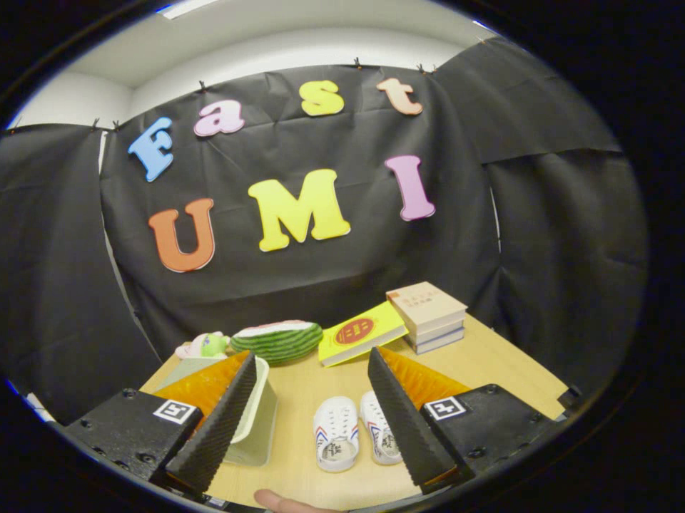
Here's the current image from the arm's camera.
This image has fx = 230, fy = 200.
Could you check if the watermelon-slice toy @ 277,340 is closer to the camera than 260 mm?
=> no
Camera distance of pixel 250,114, in mm?
=> 691 mm
Distance of pixel 485,178 from the lens, in mm?
=> 803 mm
How far off is pixel 250,114 from pixel 119,217, in mm?
=> 774 mm
distance camera pixel 119,217
(in mm)
=> 630 mm
Camera-to-pixel 319,311 range, in mm?
=> 850 mm
